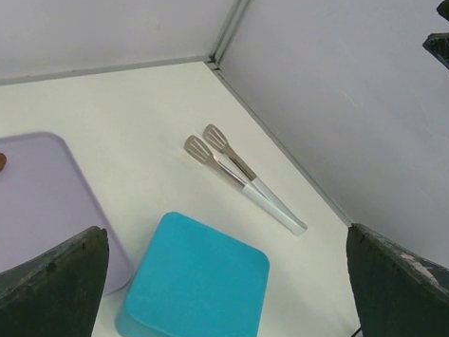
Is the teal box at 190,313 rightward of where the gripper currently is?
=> no
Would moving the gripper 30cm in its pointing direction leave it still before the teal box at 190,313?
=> no
